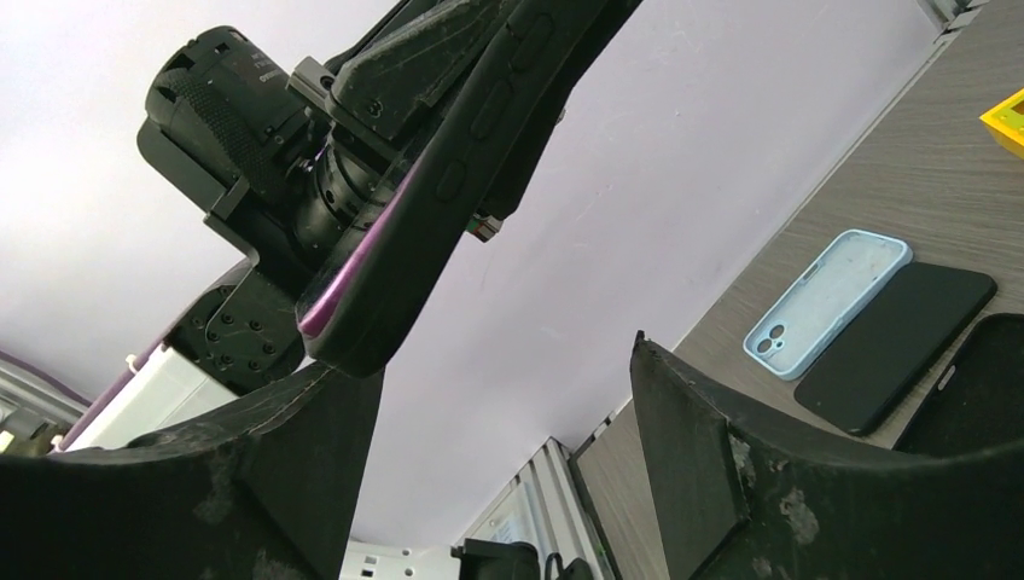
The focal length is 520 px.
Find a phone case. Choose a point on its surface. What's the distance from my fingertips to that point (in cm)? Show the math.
Where the fingertips would meet: pixel (504, 350), depth ~ 14.9 cm
Phone case: pixel (862, 259), depth ~ 46.3 cm
Ahead = object depth - fingertip depth = 46.3 - 14.9 = 31.4 cm
Right of the fingertips ~ 31.5 cm
Down from the fingertips ~ -4.6 cm
Total distance = sqrt(ahead**2 + right**2 + down**2) = sqrt(31.4**2 + 31.5**2 + (-4.6)**2) = 44.7 cm
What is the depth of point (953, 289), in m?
0.373
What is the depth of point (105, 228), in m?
0.591
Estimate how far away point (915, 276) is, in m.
0.405
